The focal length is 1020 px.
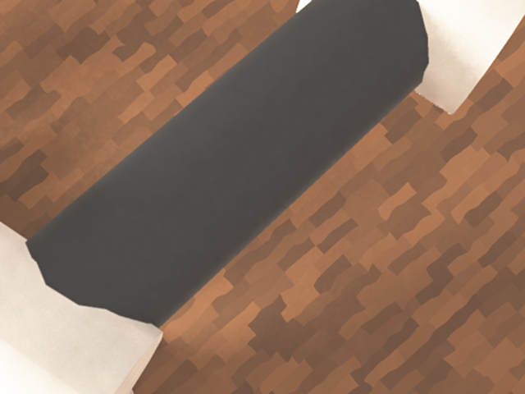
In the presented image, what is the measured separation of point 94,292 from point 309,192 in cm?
39.6

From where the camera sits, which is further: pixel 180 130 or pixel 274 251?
pixel 274 251

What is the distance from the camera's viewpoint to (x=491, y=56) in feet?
1.944

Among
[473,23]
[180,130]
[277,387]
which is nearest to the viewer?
[180,130]

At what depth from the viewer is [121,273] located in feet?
1.693

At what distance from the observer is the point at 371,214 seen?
88.0 centimetres

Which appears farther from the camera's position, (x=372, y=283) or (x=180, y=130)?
(x=372, y=283)

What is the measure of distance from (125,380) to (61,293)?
53 millimetres

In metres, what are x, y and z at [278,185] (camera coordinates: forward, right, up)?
(0.560, 0.009, 0.006)

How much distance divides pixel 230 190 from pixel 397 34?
0.453ft

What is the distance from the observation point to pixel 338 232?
2.880ft

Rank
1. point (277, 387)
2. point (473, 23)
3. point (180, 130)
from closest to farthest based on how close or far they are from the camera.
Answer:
1. point (180, 130)
2. point (473, 23)
3. point (277, 387)

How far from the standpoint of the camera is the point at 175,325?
865 millimetres

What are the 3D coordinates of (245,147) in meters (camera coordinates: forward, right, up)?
(0.547, -0.009, 0.027)

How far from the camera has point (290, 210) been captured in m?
0.880

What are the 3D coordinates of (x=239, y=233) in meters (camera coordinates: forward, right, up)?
(0.553, -0.013, -0.020)

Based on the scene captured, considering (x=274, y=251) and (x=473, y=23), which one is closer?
(x=473, y=23)

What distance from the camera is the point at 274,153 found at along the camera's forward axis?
55.4 cm

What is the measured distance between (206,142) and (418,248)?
0.378m

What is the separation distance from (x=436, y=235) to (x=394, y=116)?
0.111m

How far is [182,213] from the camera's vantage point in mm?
530

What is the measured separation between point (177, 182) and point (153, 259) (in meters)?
0.043

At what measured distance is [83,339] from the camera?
1.612 feet
